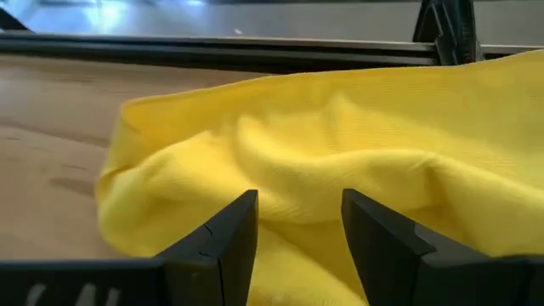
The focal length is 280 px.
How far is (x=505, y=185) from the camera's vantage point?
12.2 centimetres

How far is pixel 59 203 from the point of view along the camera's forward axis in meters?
0.223

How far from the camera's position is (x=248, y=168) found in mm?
180

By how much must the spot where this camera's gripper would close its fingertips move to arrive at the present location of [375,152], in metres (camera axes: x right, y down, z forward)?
(0.040, -0.019, 0.033)

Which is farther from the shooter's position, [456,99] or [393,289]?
[456,99]

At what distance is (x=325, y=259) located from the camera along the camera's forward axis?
6.07 inches

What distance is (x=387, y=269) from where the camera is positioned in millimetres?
71

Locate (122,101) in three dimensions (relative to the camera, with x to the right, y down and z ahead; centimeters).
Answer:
(-14.8, -5.0, 26.4)

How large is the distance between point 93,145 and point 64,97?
89 mm

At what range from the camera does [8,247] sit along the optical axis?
213 mm

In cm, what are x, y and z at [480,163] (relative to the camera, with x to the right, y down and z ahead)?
(11.2, 0.5, 15.0)

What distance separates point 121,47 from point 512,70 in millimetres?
324

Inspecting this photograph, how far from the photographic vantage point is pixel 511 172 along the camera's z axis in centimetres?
14.4

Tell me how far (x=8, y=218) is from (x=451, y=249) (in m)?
0.310

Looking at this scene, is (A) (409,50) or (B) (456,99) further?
(A) (409,50)

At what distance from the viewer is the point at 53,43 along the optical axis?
1.032 ft

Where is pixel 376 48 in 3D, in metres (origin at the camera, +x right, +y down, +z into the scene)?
(0.077, -0.081, 0.212)

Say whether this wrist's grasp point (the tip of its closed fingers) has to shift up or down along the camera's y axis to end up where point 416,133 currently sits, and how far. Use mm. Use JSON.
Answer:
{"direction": "up", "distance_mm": 31}

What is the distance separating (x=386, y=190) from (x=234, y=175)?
92mm

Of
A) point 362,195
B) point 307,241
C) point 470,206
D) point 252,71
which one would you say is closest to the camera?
point 362,195

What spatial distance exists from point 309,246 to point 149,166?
11.1cm

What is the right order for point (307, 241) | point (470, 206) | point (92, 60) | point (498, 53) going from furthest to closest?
point (92, 60), point (498, 53), point (307, 241), point (470, 206)

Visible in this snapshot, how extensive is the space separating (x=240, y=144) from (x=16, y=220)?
7.89 inches

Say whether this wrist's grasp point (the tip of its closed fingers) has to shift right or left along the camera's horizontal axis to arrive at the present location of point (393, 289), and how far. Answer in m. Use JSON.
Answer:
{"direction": "right", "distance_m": 0.019}

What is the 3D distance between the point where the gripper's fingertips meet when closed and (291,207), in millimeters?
46

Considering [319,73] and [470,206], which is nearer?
[470,206]

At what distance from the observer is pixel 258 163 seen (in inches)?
6.83
